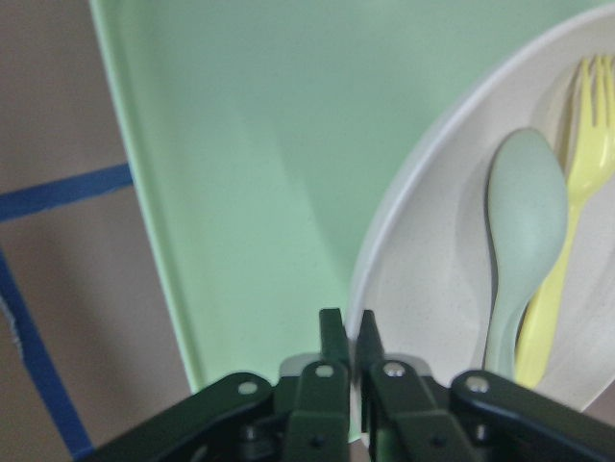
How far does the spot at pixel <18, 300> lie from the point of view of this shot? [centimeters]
18.6 cm
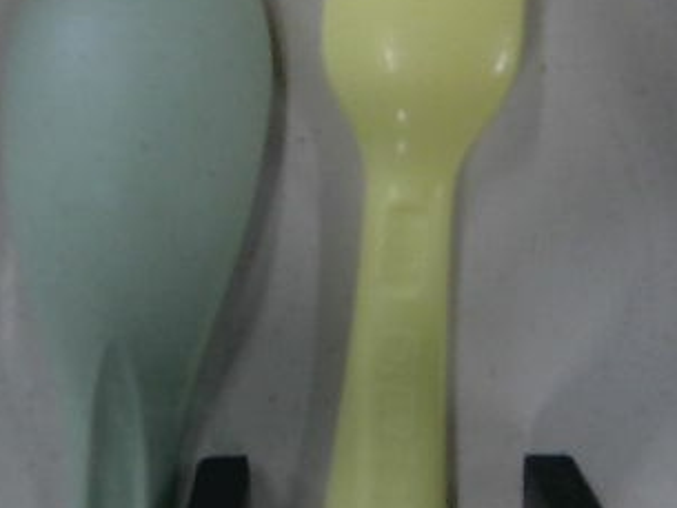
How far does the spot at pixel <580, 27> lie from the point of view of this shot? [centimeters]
14.7 cm
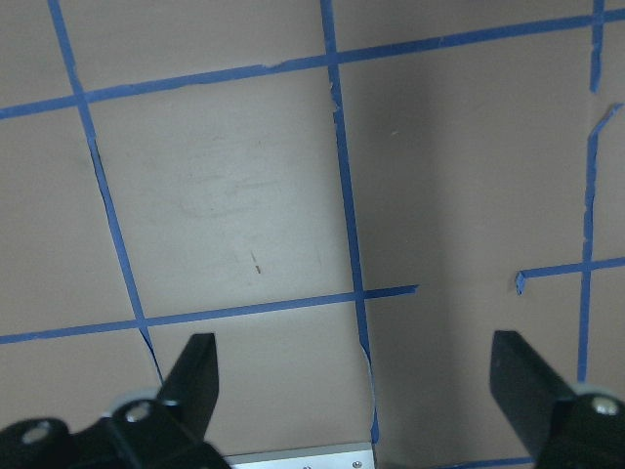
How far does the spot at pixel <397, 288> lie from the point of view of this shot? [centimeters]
48.6 cm
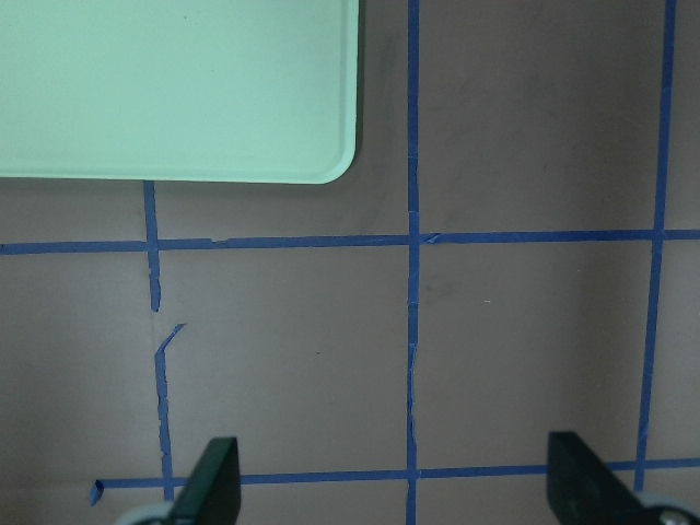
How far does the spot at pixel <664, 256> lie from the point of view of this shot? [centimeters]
49.5 cm
